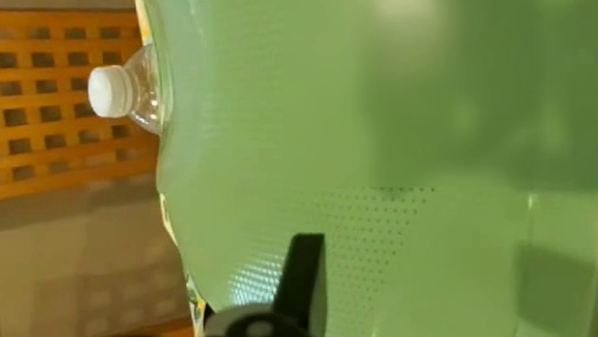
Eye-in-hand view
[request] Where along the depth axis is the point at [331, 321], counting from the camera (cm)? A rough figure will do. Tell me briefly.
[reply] The depth is 22 cm.
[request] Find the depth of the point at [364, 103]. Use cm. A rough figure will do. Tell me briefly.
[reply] Approximately 19 cm.
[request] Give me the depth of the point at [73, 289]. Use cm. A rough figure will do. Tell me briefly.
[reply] The camera is 176 cm from the point at [73, 289].
